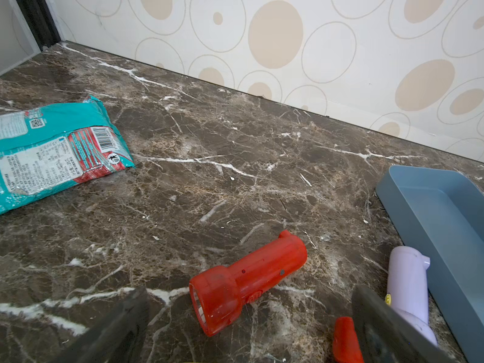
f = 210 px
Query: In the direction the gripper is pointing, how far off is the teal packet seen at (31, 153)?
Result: 0.14 meters
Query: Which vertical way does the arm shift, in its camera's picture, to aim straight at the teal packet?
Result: up
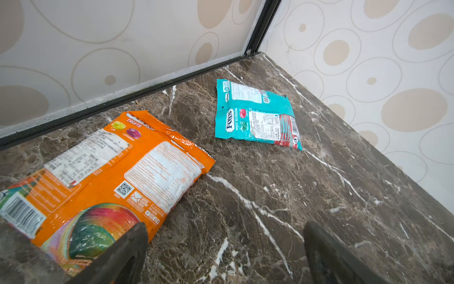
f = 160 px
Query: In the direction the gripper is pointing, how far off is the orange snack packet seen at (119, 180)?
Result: 0.06 meters
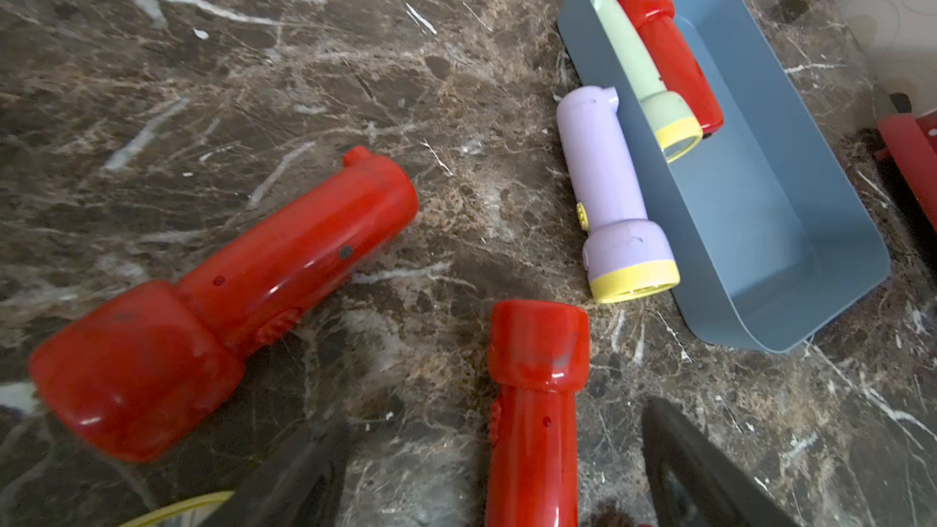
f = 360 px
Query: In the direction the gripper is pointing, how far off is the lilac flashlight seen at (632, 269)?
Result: 0.08 meters
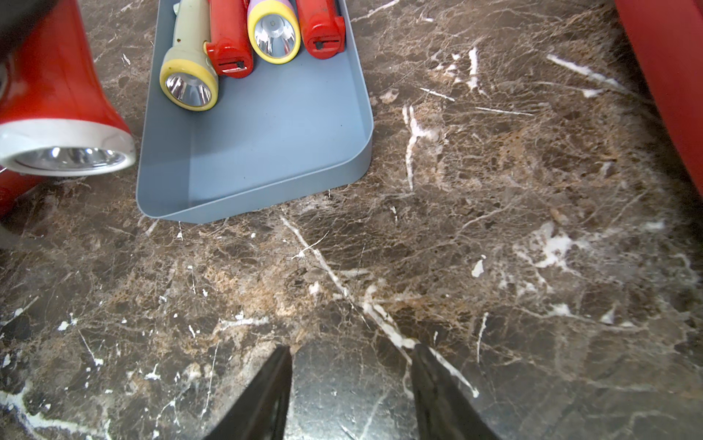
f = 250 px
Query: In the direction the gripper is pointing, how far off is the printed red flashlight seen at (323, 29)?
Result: 0.19 meters
